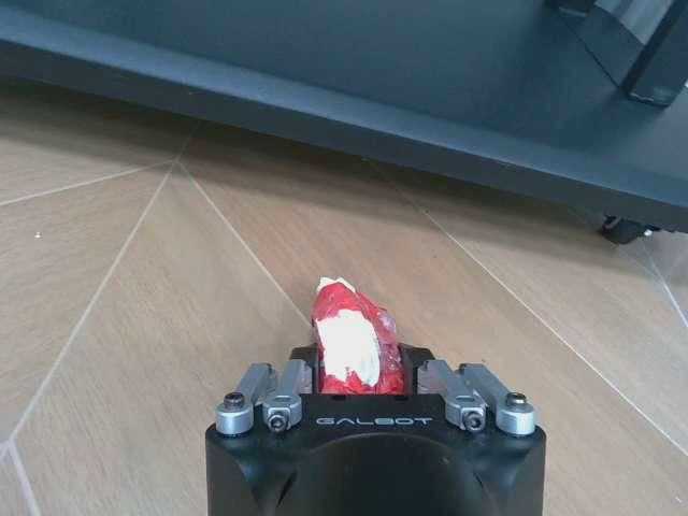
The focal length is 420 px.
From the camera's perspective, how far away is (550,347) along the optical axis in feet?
0.883

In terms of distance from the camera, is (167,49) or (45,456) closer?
(45,456)

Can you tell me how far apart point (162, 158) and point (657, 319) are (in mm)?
389

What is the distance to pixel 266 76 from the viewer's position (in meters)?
0.239

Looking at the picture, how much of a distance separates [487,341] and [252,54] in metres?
0.227

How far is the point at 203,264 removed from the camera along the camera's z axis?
24.9 centimetres

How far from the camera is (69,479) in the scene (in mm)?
164

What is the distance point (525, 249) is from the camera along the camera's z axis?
33.1 cm

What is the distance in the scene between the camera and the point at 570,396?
24.8cm

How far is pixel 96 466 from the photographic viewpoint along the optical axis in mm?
169

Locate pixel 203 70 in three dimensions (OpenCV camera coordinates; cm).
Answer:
(-7.4, -10.3, 22.7)

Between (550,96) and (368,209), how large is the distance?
6.38 inches

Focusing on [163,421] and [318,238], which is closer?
[163,421]

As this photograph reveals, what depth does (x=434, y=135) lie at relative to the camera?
0.796 ft

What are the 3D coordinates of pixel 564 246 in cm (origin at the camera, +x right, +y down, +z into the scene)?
(18.8, -1.2, 34.8)

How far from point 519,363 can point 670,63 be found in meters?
0.258

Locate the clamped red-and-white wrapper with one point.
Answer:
(347, 349)

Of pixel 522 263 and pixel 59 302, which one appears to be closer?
pixel 59 302
